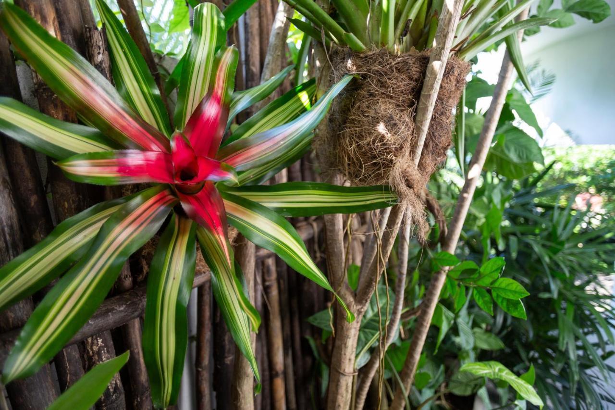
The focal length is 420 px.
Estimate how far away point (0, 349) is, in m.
0.42
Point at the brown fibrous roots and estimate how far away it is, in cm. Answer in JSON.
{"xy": [388, 122], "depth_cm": 49.0}
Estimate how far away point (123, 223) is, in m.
0.41
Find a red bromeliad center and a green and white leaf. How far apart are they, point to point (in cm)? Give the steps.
Red bromeliad center: pixel (191, 167), depth ≈ 44.0 cm
Green and white leaf: pixel (87, 282), depth ≈ 38.4 cm
Difference in the image plane ≈ 13.7 cm
Depth difference = 44.0 - 38.4 = 5.6 cm
Total distance = sqrt(difference in the image plane^2 + depth difference^2) = sqrt(13.7^2 + 5.6^2) = 14.8 cm
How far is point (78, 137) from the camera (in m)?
0.43
